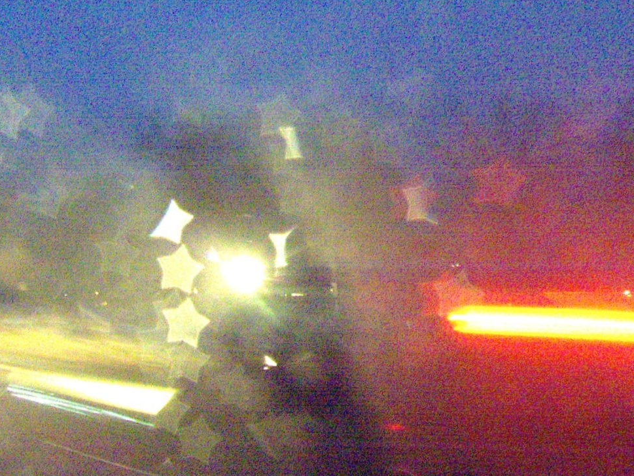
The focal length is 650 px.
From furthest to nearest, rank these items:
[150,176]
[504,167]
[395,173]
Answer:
[395,173], [150,176], [504,167]

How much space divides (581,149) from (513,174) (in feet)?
32.0

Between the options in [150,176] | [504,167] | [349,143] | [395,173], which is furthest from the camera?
[395,173]

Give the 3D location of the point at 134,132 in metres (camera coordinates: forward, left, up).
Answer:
(62.51, 17.97, 10.11)

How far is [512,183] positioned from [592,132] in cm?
729

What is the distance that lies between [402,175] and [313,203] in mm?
12445

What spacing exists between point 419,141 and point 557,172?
12.4 meters

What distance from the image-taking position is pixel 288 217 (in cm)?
7614

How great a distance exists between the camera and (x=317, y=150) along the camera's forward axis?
63.3 m

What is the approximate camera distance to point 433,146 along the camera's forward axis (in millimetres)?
59743

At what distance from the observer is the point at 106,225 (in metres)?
72.1

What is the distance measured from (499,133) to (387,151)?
14794 mm

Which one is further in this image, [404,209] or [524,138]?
[404,209]

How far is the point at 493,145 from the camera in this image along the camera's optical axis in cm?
5345

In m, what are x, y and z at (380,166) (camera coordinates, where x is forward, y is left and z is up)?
(68.26, -6.22, 7.06)

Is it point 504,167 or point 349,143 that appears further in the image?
point 349,143

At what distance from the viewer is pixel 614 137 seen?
5996 cm

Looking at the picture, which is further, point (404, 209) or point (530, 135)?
point (404, 209)

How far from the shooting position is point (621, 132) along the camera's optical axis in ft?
202

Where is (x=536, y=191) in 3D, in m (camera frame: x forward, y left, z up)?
(60.85, -18.97, 3.93)

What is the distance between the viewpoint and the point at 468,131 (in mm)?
59909

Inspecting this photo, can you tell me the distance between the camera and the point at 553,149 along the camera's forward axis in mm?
56460

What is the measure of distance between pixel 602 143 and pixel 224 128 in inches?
1266
